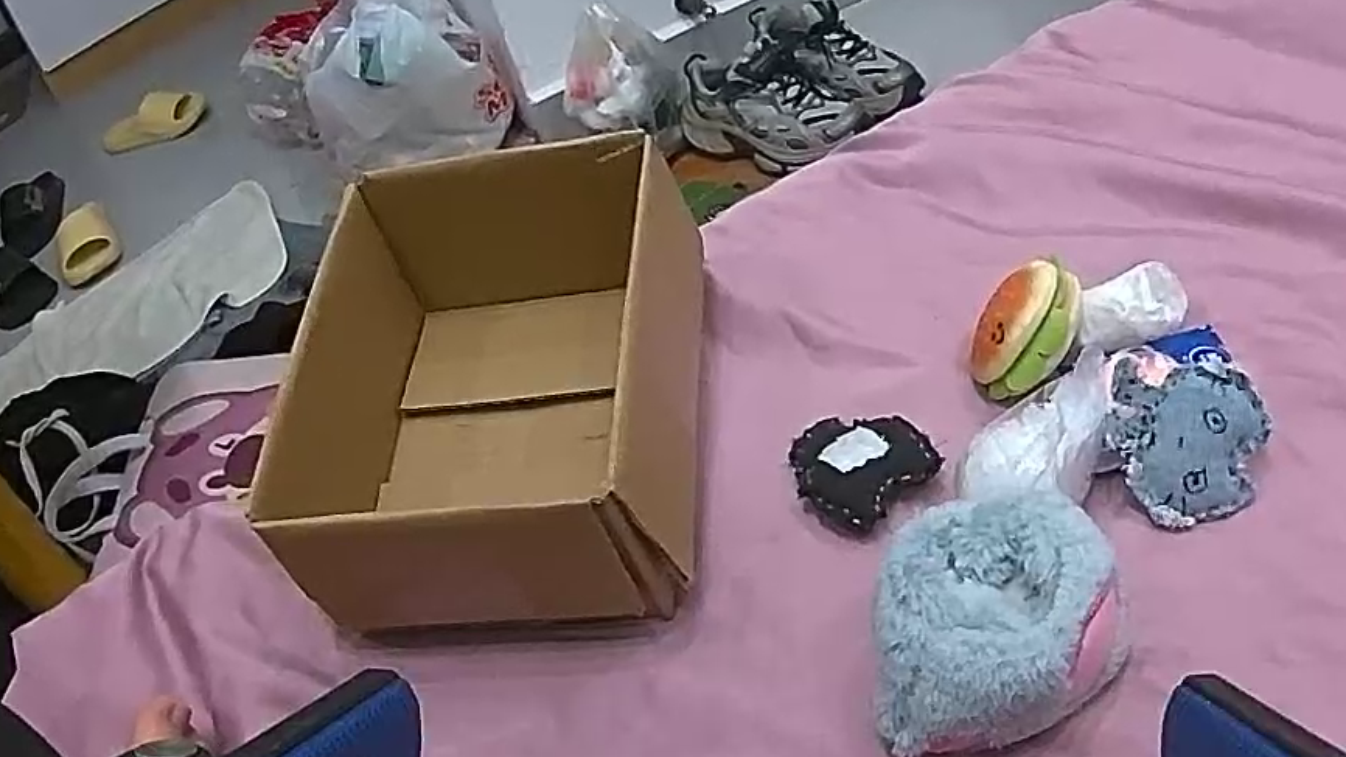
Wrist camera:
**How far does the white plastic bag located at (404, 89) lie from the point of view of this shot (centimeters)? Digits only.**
134.2

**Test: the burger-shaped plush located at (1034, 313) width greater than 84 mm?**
no

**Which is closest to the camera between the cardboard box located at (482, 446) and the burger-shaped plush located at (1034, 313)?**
burger-shaped plush

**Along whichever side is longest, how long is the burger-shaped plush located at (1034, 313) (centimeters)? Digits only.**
6.0

